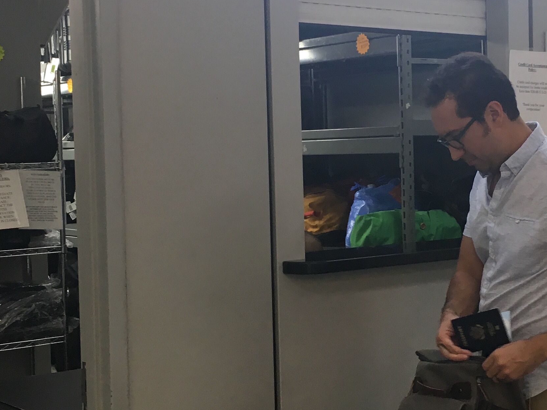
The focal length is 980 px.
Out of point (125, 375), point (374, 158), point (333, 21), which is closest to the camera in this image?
point (125, 375)

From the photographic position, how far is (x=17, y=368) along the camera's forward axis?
16.7ft

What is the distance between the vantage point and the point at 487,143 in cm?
227

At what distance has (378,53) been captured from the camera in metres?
2.84

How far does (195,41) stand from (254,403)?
91 cm

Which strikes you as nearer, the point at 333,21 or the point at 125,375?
the point at 125,375

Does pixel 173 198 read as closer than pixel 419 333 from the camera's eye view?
Yes

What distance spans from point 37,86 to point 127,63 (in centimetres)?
302

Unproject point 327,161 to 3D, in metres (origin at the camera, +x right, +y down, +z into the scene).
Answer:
(0.18, -0.15, 3.26)

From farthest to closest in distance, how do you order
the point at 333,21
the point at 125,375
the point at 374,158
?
the point at 374,158 → the point at 333,21 → the point at 125,375

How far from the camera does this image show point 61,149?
471cm

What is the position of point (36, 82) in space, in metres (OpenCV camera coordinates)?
(-1.21, -0.63, 5.16)

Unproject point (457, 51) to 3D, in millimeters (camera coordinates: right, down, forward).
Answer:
(613, -512, 3208)

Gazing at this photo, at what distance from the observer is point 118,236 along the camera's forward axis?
226 cm

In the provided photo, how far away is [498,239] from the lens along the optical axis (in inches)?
91.3

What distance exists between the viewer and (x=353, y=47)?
2.92 metres

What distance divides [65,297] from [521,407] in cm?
297

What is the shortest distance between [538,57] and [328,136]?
2.36 feet

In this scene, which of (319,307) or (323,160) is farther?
(323,160)

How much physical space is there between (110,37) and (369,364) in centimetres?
112

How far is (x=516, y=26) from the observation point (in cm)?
298

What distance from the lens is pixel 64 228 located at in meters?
4.77

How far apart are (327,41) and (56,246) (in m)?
2.31
